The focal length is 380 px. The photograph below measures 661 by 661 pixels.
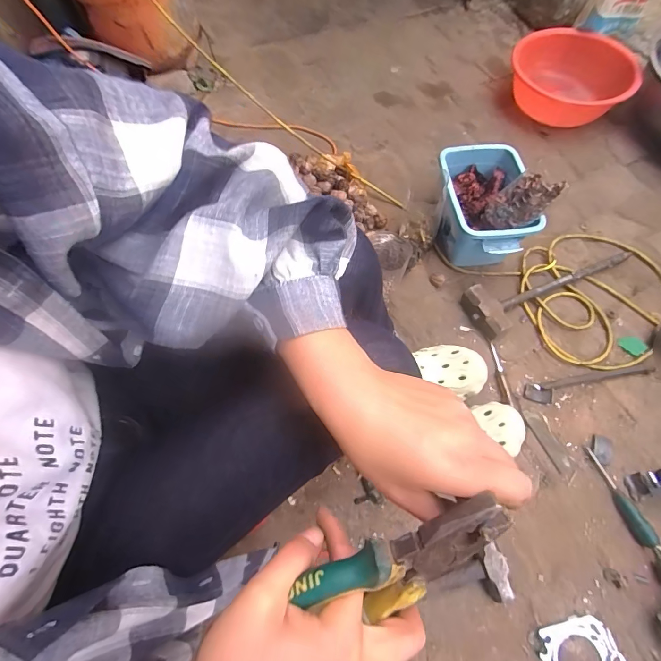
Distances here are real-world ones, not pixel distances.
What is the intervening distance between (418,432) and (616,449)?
73.8 cm

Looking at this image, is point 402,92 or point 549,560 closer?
point 549,560

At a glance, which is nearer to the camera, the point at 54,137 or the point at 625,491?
the point at 54,137

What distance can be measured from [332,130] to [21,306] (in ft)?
3.71

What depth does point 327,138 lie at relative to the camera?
1.14 meters

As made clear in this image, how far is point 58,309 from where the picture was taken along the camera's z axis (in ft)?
0.76

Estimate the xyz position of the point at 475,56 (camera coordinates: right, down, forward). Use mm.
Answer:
(478, -901, 1244)

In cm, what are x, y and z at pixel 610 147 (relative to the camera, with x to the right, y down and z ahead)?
(77.1, -50.4, 104.0)

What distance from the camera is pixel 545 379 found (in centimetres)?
80.3

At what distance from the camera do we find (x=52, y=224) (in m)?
0.20

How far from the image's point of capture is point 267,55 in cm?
133.3

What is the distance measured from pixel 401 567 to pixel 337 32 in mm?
1671

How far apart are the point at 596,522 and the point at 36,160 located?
908 millimetres

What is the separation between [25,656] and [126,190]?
24.8 centimetres

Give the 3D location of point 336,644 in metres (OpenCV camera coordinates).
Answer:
(0.003, 0.165, 0.199)

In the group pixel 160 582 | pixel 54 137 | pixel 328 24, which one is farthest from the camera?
pixel 328 24

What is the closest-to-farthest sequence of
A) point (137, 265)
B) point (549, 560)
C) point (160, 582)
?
point (137, 265)
point (160, 582)
point (549, 560)

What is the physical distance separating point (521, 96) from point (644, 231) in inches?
19.87

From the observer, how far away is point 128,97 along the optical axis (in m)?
0.25

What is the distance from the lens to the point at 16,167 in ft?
0.61

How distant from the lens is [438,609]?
641 mm

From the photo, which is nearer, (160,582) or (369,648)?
(369,648)

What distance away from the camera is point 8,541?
20.4 cm
